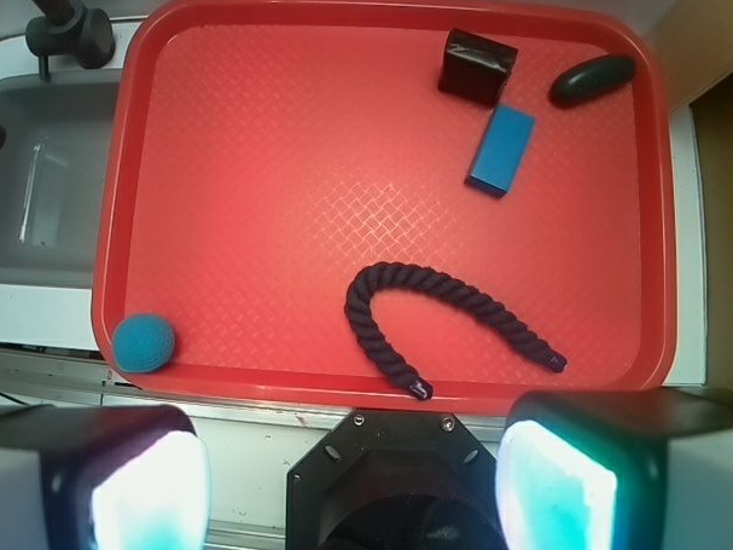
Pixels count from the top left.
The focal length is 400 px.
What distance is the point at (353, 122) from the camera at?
About 32.1 cm.
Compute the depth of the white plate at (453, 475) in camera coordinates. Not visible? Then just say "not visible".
not visible
